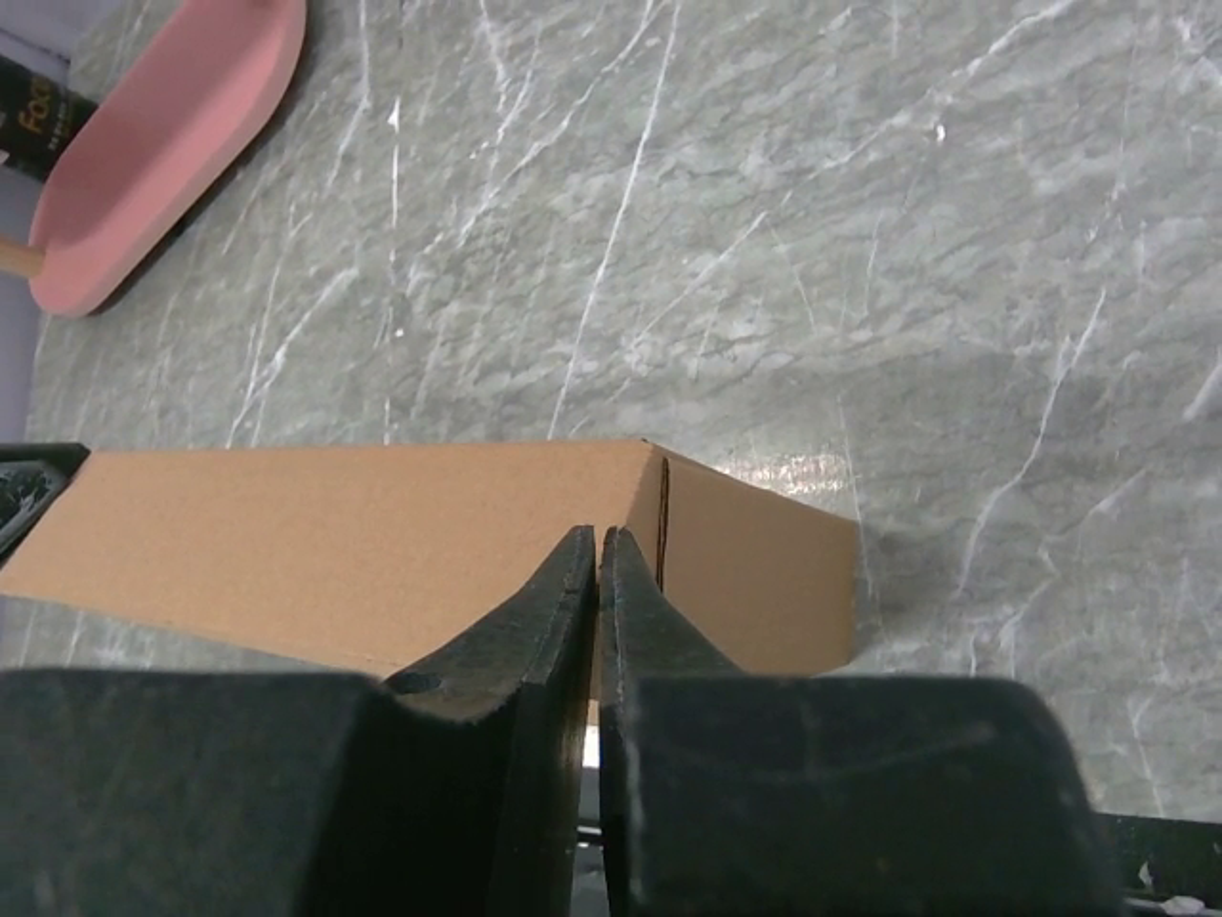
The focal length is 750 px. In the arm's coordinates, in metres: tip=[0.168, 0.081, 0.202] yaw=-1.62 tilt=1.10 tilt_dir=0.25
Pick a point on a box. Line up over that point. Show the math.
Box: pixel (354, 558)
Spot straight below the gripper: (699, 552)
Offset right in the picture ≈ -0.069 m
Offset up in the picture ≈ -0.001 m
Picture right, in the arm's axes = (cos(yaw), sin(yaw)) = (cos(-1.62), sin(-1.62)) = (-0.049, -0.999)
Picture up, in the arm's axes = (-sin(yaw), cos(yaw)) = (0.999, -0.049)
Move = offset right * picture right + offset up * picture up = -0.069 * (-0.049, -0.999) + (-0.001) * (0.999, -0.049) = (0.002, 0.069) m
Goal = tip + move = (0.168, 0.081) + (0.002, 0.069) = (0.170, 0.150) m
Distance to move = sqrt(0.002^2 + 0.069^2) = 0.069 m
Already lined up (within 0.02 m)? 0.069 >= 0.02, so no
